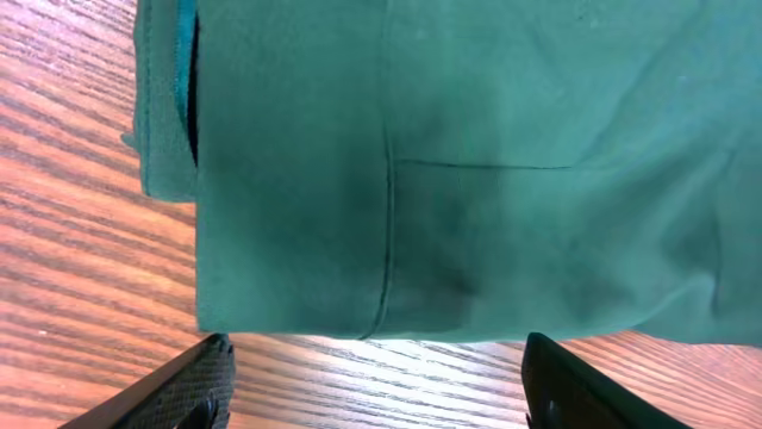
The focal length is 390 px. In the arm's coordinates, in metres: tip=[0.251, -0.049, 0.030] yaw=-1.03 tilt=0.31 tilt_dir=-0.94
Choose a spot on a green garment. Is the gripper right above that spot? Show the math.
Green garment: at (474, 179)
Spot straight below the gripper: (351, 290)
Offset right in the image ≈ 0.049 m
Offset up in the image ≈ 0.025 m
Image right, in the arm's axes = (cos(yaw), sin(yaw)) = (cos(-1.03), sin(-1.03)) = (0.515, -0.857)
Image up, in the arm's axes = (-sin(yaw), cos(yaw)) = (0.857, 0.515)
Move = offset right × image right + offset up × image up = 0.049 × (0.515, -0.857) + 0.025 × (0.857, 0.515) = (0.047, -0.029) m
Target = tip + move = (0.251, -0.049) + (0.047, -0.029) = (0.298, -0.078) m
Length of the move = √(0.047² + (-0.029)²) = 0.055 m
Lined up (within 0.02 m)? 0.055 ≥ 0.02, so no
